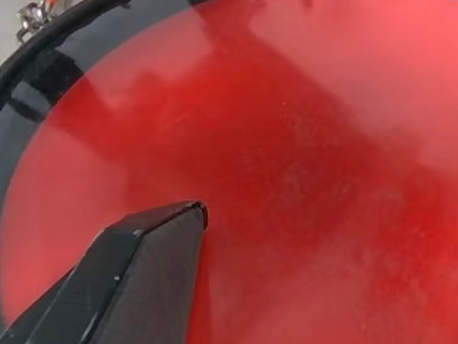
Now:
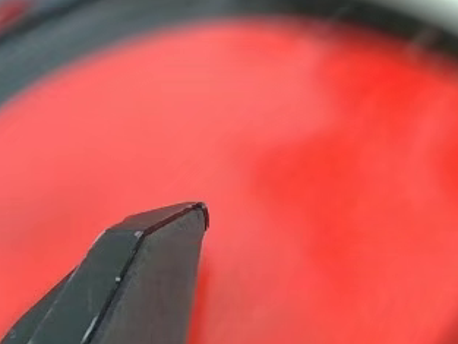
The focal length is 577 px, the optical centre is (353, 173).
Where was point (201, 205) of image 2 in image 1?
on the gripper
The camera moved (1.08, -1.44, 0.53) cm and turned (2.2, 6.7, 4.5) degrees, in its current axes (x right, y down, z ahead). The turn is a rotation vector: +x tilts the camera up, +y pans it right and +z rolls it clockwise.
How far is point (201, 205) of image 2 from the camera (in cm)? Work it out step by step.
Match in image 1: it moves with the camera, so can't triangulate
Estimated depth ≈ 10.2 cm
